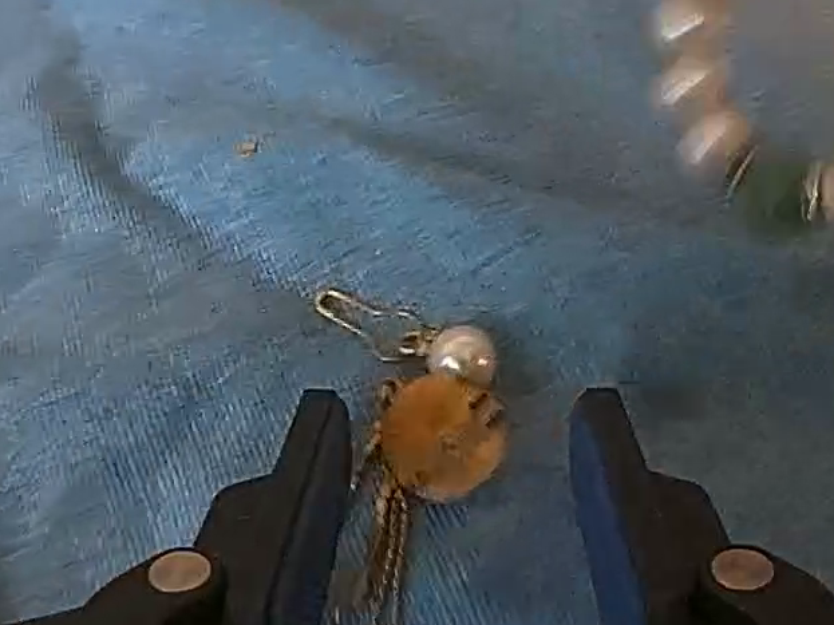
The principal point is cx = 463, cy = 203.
Determine the vector, in millimeters, from the camera's origin to the gold round pendant, with components along x right, y down, z forward.
Answer: -3, 36, 124
